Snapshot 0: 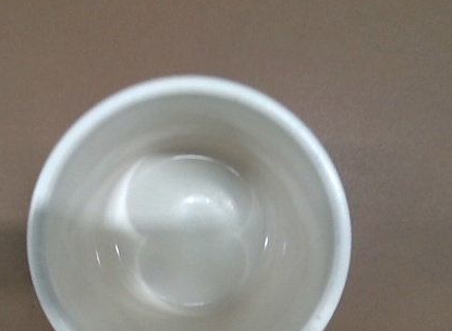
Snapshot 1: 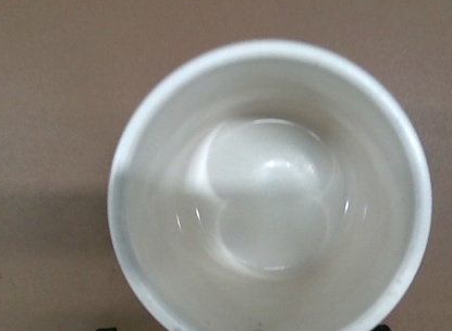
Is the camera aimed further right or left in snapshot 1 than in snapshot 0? Left.
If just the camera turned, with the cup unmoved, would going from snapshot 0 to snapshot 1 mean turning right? No.
